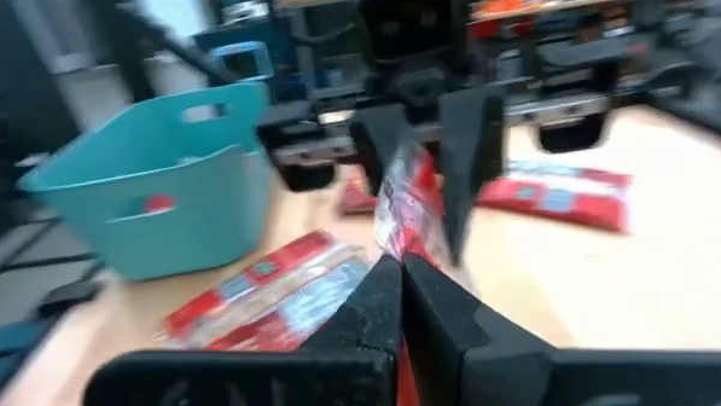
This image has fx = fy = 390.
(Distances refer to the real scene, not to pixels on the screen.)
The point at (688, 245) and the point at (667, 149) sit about 19.1 centimetres from each other.
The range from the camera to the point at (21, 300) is 167.6 centimetres.
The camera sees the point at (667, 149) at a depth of 45.4 centimetres.
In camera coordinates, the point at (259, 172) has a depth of 42.9 centimetres.
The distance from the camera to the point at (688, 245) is 31.7 centimetres.
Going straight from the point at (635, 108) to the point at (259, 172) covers 54.2 centimetres.
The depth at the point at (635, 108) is 56.8 centimetres.
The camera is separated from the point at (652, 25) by 278.6 centimetres.
